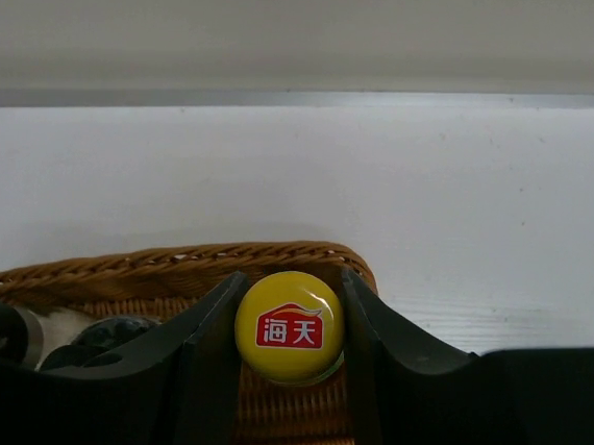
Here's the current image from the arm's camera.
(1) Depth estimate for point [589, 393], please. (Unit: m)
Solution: 0.030m.
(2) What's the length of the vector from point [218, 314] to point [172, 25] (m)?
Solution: 0.331m.
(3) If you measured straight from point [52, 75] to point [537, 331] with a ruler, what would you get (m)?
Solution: 0.508m.
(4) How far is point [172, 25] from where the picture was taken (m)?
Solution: 0.357m.
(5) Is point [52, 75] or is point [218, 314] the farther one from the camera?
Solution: Point [52, 75].
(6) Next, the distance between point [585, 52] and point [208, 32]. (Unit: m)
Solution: 0.334m.
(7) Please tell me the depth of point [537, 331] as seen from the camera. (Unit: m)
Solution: 0.306m.
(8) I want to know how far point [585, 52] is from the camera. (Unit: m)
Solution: 0.356m.
